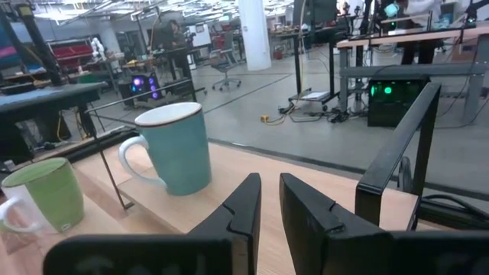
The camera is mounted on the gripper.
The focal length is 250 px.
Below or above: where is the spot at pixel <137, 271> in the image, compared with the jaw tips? below
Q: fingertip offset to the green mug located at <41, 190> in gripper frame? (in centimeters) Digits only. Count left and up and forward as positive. (+30.5, -14.0, +21.0)
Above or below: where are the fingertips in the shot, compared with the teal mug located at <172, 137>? below
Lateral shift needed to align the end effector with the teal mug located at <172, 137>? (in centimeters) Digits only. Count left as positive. +11.0
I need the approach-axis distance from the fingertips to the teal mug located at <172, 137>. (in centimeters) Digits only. 21.8
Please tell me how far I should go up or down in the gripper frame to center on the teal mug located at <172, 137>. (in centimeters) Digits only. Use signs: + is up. -6.2
